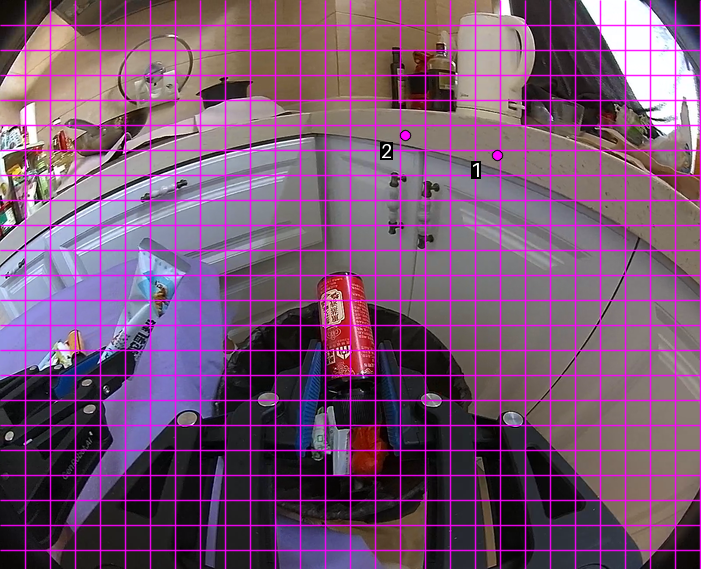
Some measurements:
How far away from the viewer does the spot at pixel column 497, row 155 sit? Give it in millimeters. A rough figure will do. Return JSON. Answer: {"estimate_mm": 256}
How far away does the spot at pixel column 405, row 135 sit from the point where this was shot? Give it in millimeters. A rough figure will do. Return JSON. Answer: {"estimate_mm": 373}
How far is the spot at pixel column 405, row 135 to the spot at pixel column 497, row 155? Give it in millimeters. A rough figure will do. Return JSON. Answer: {"estimate_mm": 167}
